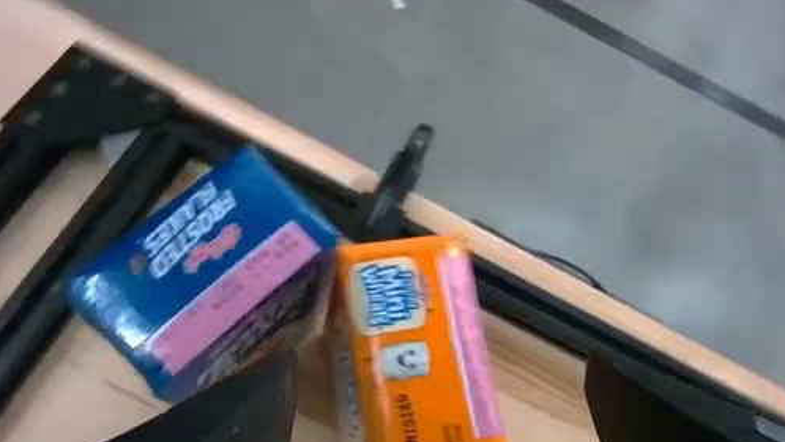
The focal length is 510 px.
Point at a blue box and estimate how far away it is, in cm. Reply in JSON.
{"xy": [204, 289], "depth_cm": 14.3}
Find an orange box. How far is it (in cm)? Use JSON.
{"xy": [418, 422], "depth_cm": 14.3}
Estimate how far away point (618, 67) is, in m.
1.558
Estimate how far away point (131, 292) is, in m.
0.139
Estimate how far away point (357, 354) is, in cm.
14.9
